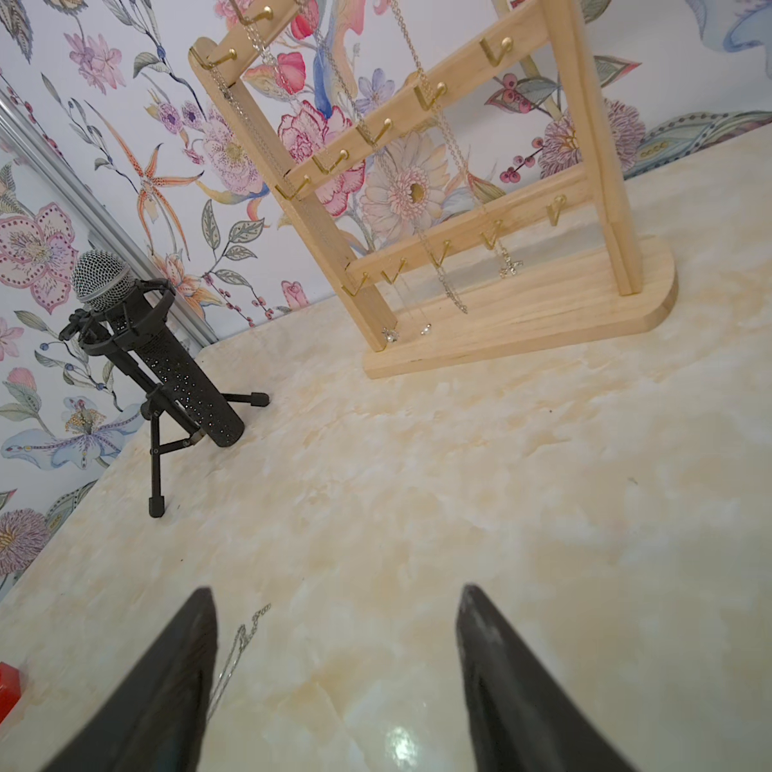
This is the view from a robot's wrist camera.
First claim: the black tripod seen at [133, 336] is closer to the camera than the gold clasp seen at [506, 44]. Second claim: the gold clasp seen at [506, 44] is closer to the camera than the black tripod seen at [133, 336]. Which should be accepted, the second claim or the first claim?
the second claim
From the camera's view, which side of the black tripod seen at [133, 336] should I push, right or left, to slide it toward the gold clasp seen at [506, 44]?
left
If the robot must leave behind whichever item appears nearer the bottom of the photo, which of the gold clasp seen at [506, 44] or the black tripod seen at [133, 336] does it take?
the gold clasp
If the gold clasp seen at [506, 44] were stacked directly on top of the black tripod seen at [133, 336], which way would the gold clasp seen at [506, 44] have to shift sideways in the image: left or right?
left
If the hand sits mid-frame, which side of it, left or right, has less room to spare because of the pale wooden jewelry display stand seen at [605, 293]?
right
